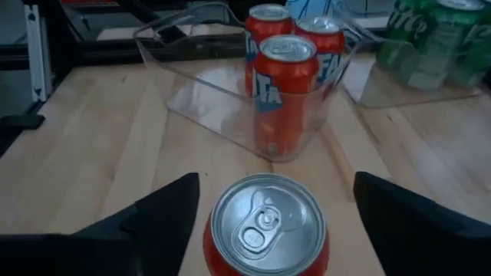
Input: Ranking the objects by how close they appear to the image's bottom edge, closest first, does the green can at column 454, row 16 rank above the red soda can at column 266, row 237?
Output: no
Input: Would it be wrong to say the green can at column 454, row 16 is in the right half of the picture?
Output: no
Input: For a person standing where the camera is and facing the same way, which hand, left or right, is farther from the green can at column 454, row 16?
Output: left
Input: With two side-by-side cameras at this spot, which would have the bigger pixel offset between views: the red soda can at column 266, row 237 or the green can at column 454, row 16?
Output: the red soda can
